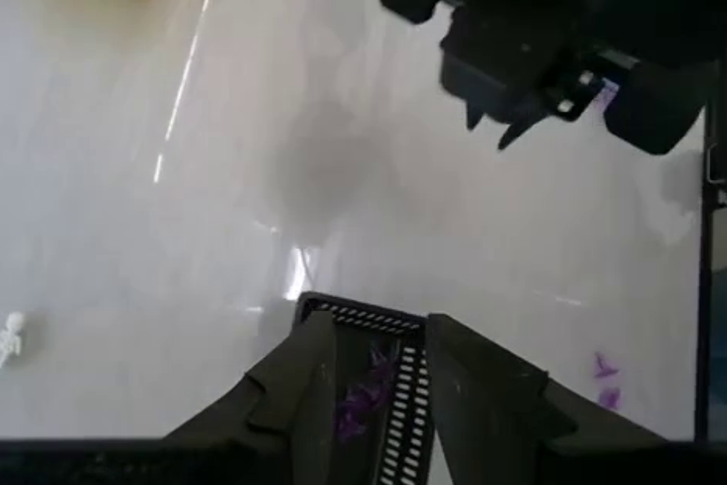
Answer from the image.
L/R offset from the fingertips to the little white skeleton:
220 mm left
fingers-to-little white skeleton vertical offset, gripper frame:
109 mm down
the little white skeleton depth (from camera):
317 mm
